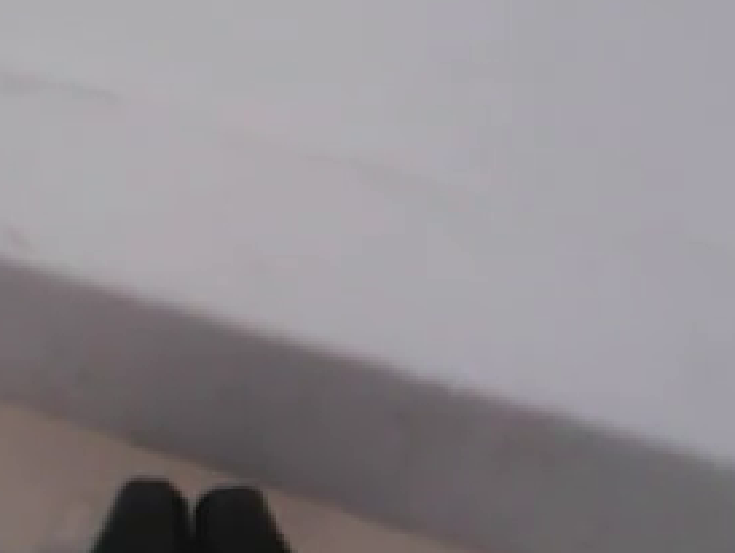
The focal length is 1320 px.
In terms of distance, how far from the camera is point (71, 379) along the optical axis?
95 mm

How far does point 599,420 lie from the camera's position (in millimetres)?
86

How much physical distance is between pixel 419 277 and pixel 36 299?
0.086ft

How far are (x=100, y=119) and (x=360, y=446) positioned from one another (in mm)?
30

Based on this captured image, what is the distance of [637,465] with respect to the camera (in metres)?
0.09

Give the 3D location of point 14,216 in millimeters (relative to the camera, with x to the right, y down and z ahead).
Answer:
(-24, -4, 88)

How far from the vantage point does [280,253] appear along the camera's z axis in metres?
0.09

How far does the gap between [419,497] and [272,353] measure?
0.051ft

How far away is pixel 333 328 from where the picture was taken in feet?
0.29

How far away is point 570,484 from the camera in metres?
0.09

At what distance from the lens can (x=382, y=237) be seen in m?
0.09

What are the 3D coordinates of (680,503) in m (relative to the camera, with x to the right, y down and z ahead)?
(0.019, 0.014, 0.088)

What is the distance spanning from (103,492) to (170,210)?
4.4 centimetres

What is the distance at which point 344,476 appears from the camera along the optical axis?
9.5 cm

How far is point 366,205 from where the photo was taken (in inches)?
3.73

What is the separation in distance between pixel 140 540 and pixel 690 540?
4.0 cm

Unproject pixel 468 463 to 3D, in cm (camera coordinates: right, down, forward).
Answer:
(0.7, 1.2, 9.1)

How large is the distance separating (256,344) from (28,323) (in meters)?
0.02
